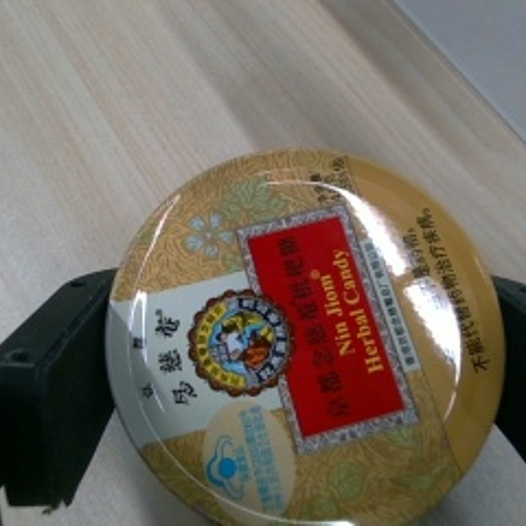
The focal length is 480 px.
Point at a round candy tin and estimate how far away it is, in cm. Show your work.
Position in the image: (307, 358)
Edges: (108, 336), (502, 336)
Apparent span = 502 - 108 = 394 px
True span ≈ 6.0 cm
Distance = focal length * true span / apparent span = 480 * 6.0 / 394 = 7.3 cm
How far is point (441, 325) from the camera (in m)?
0.073
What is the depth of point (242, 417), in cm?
6.9
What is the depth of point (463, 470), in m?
0.067
